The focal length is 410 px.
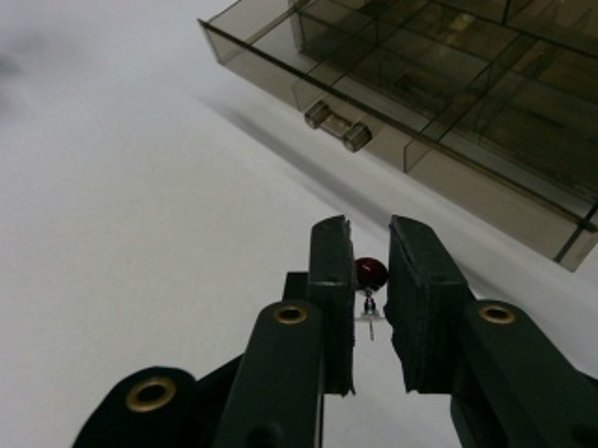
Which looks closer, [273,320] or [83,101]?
[273,320]

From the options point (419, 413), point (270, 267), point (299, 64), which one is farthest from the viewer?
point (299, 64)

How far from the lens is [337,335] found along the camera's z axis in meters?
0.075

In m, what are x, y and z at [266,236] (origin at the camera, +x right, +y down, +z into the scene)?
(-0.017, 0.006, 0.218)

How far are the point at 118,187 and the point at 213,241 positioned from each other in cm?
8.1

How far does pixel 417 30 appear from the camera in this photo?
0.208 m

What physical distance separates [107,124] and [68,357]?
6.62 inches

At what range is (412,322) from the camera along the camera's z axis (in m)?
0.078

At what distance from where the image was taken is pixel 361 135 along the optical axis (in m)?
0.178

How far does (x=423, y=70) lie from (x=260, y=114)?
0.359ft

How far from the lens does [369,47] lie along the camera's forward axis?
242mm

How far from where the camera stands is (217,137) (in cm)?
26.9

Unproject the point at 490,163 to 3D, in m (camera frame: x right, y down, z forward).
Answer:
(0.107, -0.034, 0.219)

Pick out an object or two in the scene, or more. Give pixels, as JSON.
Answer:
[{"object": "fine metal stem", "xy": [370, 305]}]

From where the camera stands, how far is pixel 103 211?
249mm

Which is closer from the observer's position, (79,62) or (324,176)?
(324,176)

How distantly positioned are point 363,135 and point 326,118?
23 millimetres

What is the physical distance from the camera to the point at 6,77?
358 mm
